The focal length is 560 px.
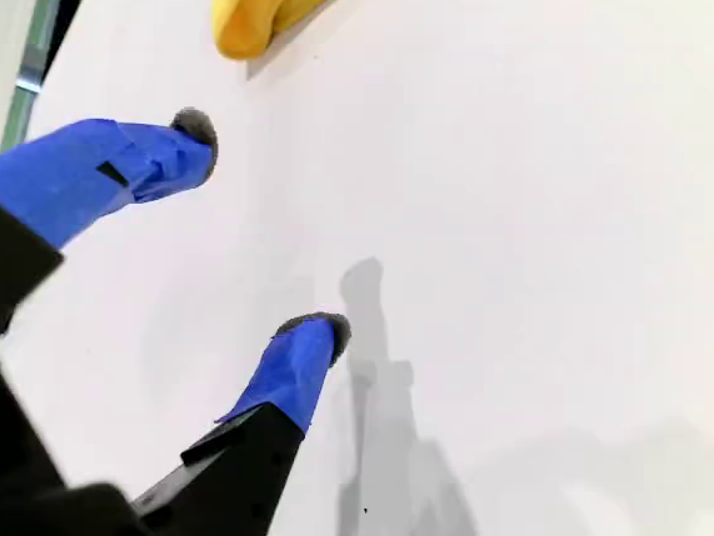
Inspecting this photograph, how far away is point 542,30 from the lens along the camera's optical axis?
151 millimetres

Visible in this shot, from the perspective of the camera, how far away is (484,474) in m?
0.139

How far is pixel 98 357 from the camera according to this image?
13.53 inches

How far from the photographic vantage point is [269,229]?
23.7cm

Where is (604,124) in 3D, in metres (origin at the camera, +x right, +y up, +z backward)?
(0.059, 0.034, -0.133)

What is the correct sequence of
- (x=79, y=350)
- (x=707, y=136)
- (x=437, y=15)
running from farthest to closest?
(x=79, y=350)
(x=437, y=15)
(x=707, y=136)

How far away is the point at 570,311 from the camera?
5.11 inches

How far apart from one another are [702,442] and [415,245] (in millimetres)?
90

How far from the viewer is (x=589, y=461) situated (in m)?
0.121

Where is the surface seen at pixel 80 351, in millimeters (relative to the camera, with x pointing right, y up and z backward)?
(-175, -53, -365)

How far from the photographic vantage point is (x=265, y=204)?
243 millimetres

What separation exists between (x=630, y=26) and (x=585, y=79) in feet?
0.048

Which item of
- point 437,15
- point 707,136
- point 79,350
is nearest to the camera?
point 707,136

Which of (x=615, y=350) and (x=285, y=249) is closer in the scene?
(x=615, y=350)

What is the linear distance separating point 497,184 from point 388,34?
0.084 meters

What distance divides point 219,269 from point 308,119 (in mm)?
81

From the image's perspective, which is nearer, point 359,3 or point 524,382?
point 524,382

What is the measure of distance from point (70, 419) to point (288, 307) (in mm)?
219

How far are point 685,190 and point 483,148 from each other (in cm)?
5.7

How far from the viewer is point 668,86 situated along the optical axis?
12.3 cm

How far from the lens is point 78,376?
0.360 meters

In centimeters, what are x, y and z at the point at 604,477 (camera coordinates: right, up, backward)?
(5.1, -4.4, -11.7)

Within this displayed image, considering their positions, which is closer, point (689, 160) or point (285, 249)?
point (689, 160)
